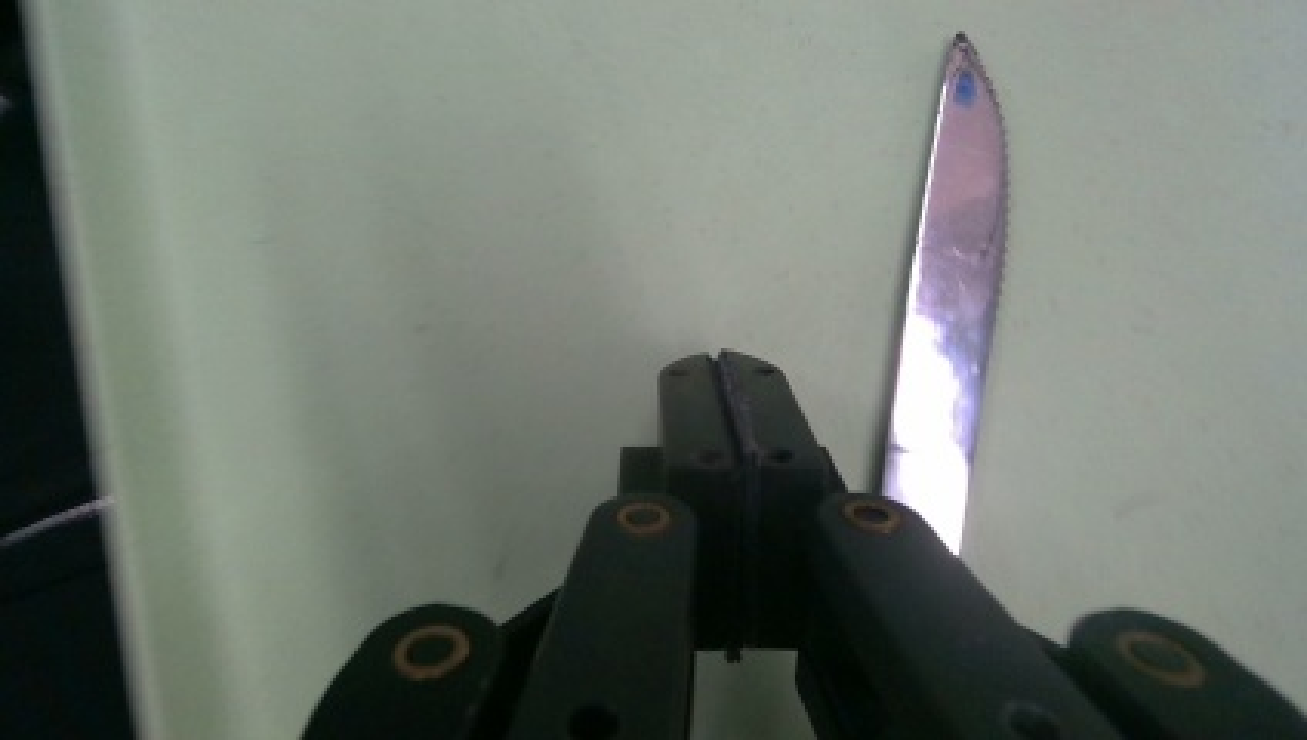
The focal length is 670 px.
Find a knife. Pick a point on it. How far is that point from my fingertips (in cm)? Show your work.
Where the fingertips would meet: pixel (705, 408), depth ≈ 11.2 cm
Knife: pixel (954, 279), depth ≈ 11.7 cm
Forward = object depth - fingertip depth = 11.7 - 11.2 = 0.5 cm
Right of the fingertips ≈ 4.4 cm
Down from the fingertips ≈ -2.2 cm
Distance = √(forward² + right² + down²) = √(0.5² + 4.4² + (-2.2)²) = 4.9 cm
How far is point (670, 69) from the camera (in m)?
0.131
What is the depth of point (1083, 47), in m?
0.120
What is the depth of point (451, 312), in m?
0.129
